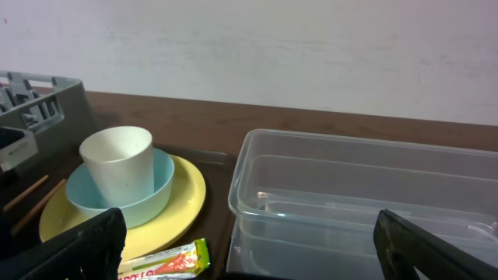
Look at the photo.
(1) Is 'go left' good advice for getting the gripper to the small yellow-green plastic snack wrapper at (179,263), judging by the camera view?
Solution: yes
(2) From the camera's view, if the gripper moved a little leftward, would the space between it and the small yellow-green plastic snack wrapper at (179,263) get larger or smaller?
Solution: smaller
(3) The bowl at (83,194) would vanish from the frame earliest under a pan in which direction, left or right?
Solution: right
